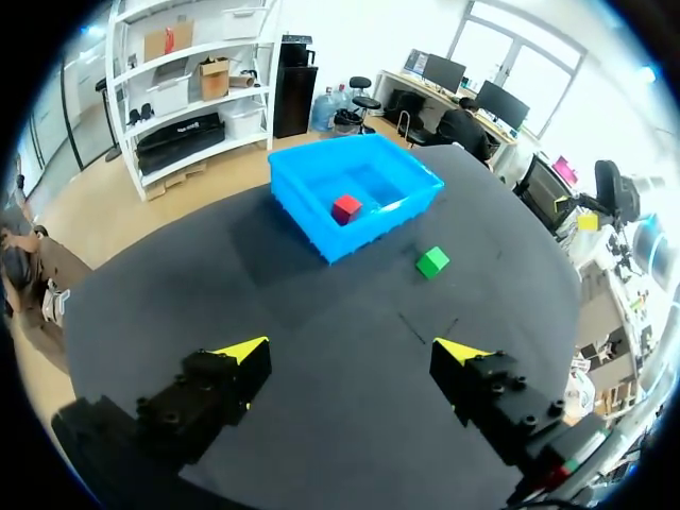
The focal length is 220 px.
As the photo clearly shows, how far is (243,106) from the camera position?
4.216 feet

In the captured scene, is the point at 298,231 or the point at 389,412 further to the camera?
the point at 298,231

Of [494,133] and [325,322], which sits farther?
[494,133]

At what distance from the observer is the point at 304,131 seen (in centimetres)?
181.7

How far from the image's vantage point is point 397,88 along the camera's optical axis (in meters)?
2.198

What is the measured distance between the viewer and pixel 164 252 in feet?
0.755

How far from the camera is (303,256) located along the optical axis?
279 millimetres

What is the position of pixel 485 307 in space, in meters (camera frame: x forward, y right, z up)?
(0.296, 0.209, -0.074)

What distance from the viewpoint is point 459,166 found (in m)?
0.564

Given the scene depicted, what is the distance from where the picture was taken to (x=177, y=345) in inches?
7.00

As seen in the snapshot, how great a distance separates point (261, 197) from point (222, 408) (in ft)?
1.050

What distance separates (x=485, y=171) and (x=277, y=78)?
64.61 inches

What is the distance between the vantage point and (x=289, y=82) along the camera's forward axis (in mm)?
1290

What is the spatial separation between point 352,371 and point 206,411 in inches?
7.36

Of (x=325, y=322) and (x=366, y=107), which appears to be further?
(x=366, y=107)

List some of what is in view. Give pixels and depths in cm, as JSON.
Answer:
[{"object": "red cube", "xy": [346, 208], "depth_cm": 29.3}]

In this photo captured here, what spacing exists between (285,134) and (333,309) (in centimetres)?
195.8

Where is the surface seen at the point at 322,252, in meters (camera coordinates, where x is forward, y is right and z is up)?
(0.279, -0.035, 0.010)
